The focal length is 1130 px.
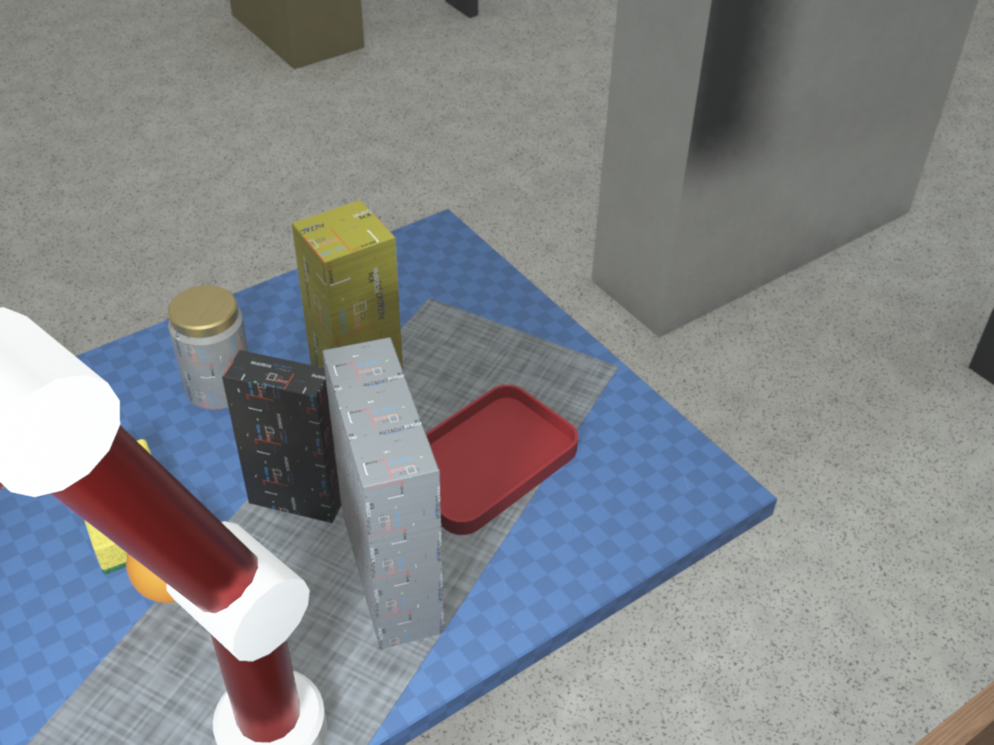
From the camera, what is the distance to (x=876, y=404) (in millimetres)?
2272

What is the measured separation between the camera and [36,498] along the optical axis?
1.083 m

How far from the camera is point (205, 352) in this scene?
1.109m

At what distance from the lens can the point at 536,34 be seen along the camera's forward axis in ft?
11.064

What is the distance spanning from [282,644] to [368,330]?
38.6cm

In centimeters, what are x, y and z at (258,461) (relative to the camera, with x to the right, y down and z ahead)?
(-21.7, 8.1, 103.1)

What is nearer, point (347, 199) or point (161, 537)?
point (161, 537)

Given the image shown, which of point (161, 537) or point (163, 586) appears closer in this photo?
point (161, 537)

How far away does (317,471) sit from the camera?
1016mm

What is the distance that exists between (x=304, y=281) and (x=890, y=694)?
1227 mm

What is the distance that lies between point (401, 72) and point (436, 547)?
2.515 metres

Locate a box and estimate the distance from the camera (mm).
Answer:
(283, 434), 994 mm

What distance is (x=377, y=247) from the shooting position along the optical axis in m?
1.053

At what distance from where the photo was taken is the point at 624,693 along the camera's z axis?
179.6cm

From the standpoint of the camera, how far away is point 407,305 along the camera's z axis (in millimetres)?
1296

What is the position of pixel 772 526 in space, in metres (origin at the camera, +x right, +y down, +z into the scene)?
(0.497, 0.277, 2.044)

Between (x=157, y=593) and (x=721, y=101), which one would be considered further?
(x=721, y=101)

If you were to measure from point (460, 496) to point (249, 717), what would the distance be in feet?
1.048
